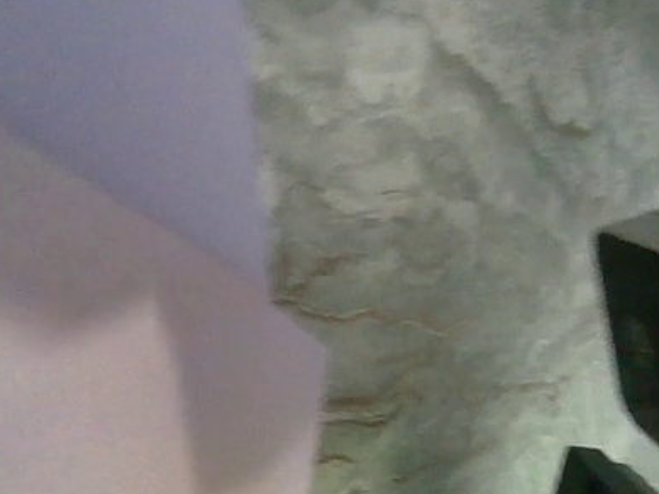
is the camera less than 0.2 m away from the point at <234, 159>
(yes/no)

Yes

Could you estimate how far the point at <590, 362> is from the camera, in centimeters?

22.5

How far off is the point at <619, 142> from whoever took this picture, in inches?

8.3

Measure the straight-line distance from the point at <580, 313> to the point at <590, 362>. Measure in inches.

1.0

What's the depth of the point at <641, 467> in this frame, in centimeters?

29.4

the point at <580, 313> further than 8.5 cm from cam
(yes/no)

Yes

